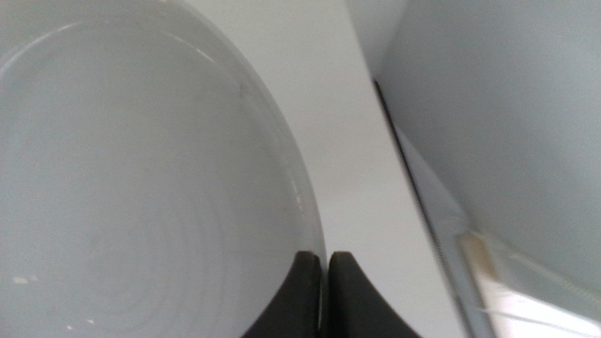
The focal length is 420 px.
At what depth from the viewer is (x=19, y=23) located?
15.5 centimetres

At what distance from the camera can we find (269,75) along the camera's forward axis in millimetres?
272

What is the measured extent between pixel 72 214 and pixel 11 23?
7.4 centimetres

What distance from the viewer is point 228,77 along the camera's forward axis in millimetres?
273

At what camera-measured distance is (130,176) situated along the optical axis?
0.151 meters

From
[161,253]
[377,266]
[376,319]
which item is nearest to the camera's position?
[376,319]

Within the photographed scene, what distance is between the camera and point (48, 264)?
0.152 metres

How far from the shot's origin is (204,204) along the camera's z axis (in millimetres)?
149

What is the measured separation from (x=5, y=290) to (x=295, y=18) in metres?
0.213

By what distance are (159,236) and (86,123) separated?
0.048 metres

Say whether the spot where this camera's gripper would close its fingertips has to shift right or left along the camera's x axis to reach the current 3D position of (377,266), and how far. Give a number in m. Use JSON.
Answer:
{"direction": "right", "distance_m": 0.039}

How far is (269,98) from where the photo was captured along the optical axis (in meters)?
0.271

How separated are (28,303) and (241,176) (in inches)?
3.48

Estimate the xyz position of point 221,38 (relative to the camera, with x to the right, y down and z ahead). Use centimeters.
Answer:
(-5.2, -8.5, 27.8)

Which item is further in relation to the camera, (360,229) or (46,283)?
(360,229)

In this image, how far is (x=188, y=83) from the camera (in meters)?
0.150

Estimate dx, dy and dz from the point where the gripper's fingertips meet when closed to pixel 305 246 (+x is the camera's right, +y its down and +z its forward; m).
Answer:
(-0.004, 0.015, 0.137)

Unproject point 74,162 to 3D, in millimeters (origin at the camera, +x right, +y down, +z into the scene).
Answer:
(-81, -2, 153)

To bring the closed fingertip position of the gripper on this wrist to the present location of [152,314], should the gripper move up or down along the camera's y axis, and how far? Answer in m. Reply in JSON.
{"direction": "down", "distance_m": 0.020}

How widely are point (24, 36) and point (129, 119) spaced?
5.0cm

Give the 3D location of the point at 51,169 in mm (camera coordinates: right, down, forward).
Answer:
(-89, 0, 153)

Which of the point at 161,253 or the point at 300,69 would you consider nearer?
the point at 161,253

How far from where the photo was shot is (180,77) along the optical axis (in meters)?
0.150

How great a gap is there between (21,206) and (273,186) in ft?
0.298

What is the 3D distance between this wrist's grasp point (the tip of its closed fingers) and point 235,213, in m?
0.045

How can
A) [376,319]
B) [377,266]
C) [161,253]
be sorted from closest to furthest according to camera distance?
[376,319] < [161,253] < [377,266]

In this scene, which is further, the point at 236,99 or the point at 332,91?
the point at 332,91
